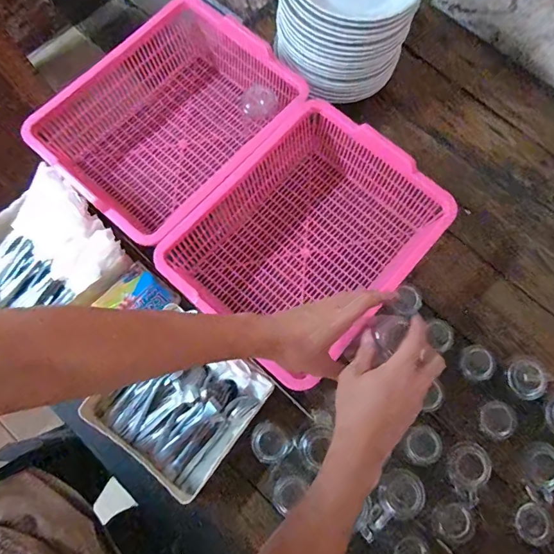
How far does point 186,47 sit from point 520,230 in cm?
70.3

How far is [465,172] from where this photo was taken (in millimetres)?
765

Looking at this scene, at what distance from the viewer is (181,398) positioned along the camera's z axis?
0.623 m

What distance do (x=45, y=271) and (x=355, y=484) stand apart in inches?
22.84

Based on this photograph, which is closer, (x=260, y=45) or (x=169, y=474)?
(x=169, y=474)

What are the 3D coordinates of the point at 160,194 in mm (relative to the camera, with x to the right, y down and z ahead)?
(-214, -151, 772)

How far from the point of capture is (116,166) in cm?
77.6

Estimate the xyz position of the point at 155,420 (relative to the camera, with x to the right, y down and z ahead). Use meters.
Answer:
(-0.184, 0.219, 0.629)

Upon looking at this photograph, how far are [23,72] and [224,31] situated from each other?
4.679 feet

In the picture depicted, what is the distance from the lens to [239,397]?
60.3 cm

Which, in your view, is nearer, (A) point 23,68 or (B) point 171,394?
(B) point 171,394

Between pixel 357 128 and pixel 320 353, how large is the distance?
390mm

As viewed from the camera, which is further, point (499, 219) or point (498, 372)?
point (499, 219)

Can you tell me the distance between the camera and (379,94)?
77.5 cm

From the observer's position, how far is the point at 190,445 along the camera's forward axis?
0.614 m

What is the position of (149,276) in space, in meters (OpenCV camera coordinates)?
(-0.203, 0.000, 0.668)

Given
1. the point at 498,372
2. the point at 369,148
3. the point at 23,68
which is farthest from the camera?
the point at 23,68

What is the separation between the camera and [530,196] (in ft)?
2.517

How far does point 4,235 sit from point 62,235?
123 mm

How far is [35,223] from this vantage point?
0.688m

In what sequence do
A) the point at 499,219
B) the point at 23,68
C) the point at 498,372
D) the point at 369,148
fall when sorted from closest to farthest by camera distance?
the point at 498,372 → the point at 369,148 → the point at 499,219 → the point at 23,68

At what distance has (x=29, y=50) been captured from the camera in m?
1.690

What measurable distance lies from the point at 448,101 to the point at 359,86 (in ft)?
0.655
